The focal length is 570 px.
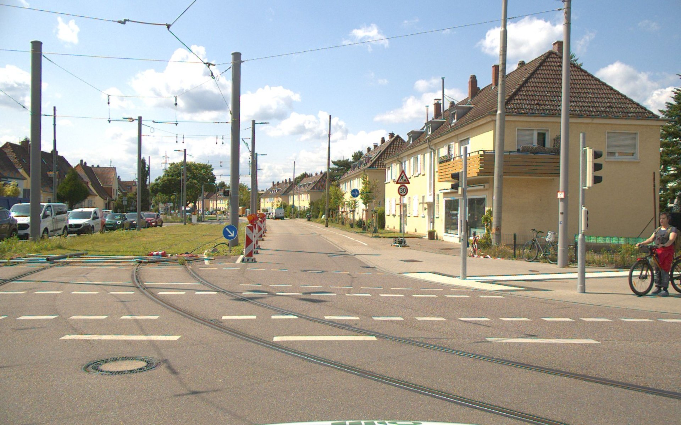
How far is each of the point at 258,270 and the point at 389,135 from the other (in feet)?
184

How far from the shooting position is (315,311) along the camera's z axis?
362 inches

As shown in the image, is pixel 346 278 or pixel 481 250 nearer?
pixel 346 278

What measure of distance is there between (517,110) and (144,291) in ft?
71.8

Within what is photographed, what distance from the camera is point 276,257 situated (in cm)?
2177

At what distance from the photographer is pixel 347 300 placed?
10.7 m

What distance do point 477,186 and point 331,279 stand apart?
16493 millimetres

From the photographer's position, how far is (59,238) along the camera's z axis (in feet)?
91.4

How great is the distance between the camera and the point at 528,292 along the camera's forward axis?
42.4ft

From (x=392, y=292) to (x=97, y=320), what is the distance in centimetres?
623

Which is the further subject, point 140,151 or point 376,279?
point 140,151

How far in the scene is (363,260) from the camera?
72.7 feet

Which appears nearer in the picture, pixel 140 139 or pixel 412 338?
pixel 412 338

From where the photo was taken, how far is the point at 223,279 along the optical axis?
13935mm

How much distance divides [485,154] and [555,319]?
61.3ft

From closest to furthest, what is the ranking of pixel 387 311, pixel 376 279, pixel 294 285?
pixel 387 311, pixel 294 285, pixel 376 279

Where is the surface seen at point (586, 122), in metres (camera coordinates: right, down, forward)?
(11.96, -4.10, 28.53)

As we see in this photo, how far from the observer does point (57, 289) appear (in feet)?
37.9

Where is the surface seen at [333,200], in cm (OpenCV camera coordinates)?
(-154, -101, 7190)

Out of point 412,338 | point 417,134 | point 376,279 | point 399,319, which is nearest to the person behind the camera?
point 412,338

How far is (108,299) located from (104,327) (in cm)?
275

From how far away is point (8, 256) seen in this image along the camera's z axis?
19.0m

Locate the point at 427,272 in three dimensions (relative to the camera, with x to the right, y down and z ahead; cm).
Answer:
(246, 183, 1727)
